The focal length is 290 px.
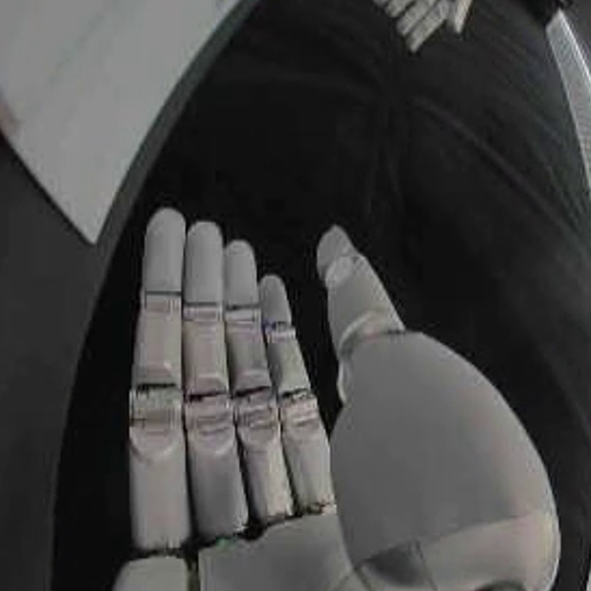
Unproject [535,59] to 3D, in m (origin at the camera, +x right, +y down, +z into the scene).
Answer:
(1.731, -1.552, 1.500)

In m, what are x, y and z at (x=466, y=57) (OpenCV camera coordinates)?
(0.806, -1.004, 1.148)

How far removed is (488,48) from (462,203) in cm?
111.5

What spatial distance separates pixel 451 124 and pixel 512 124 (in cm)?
50.5

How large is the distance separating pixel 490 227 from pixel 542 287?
325mm

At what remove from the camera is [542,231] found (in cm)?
98.4

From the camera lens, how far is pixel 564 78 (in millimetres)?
1594

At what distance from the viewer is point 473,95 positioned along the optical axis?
1.074 meters

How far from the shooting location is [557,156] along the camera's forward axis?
1.206 metres

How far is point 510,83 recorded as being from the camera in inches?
48.38

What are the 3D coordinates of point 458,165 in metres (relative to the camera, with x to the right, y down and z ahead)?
(0.576, -0.401, 0.931)

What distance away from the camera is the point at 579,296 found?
0.957 meters

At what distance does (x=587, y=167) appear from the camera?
129.5cm

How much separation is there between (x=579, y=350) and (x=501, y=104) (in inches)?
40.40

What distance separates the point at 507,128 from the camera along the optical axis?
1096 millimetres

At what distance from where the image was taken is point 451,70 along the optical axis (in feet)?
3.524

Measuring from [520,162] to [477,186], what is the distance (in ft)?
1.382
